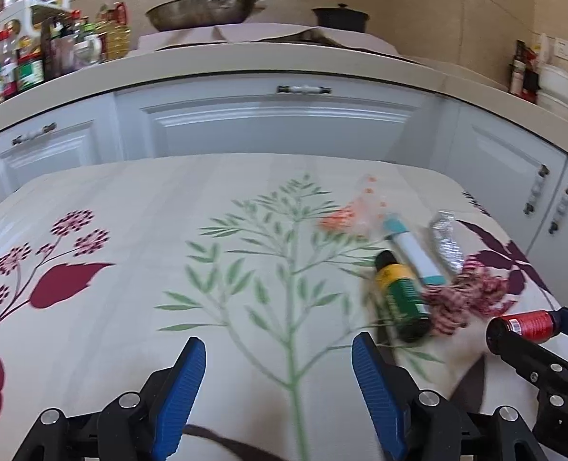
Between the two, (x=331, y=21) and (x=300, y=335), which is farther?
(x=331, y=21)

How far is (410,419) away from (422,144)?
0.825 metres

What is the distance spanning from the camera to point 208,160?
0.401 m

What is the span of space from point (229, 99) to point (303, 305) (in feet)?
1.661

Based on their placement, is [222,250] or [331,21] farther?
[331,21]

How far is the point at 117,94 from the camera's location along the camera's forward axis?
1.548 ft

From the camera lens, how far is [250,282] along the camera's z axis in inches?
7.84

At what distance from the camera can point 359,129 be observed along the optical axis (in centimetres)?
67.1

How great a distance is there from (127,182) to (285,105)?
385 mm

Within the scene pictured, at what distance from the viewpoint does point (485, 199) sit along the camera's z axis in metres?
0.600

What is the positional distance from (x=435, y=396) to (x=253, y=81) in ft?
1.980

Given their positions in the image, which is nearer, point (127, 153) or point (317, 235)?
point (317, 235)

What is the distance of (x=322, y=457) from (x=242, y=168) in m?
0.336

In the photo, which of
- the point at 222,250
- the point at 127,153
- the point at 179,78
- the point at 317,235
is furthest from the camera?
the point at 127,153

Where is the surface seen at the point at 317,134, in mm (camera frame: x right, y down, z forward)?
(76, -223, 651)

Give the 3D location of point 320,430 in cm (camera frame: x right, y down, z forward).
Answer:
(1.8, 9.5, 11.5)

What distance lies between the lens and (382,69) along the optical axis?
57.7 centimetres

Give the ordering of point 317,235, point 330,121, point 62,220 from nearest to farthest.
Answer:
point 317,235
point 62,220
point 330,121

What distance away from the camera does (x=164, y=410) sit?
0.066m

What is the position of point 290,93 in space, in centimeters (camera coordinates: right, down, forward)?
(1.5, -29.0, 56.9)

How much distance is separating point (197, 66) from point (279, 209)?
39.6cm

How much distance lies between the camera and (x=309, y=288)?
0.646ft

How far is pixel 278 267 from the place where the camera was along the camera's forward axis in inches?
8.40
